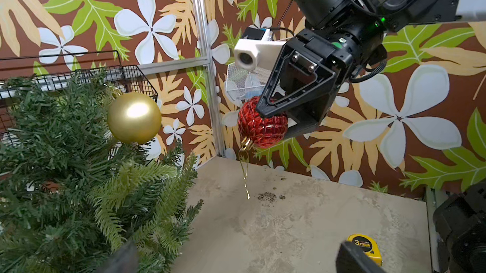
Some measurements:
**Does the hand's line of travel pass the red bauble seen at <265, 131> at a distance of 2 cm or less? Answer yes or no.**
No

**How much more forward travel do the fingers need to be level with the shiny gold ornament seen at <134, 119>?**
Roughly 15.7 cm

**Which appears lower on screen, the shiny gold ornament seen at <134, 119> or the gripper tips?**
The gripper tips

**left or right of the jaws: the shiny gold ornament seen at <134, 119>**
Left

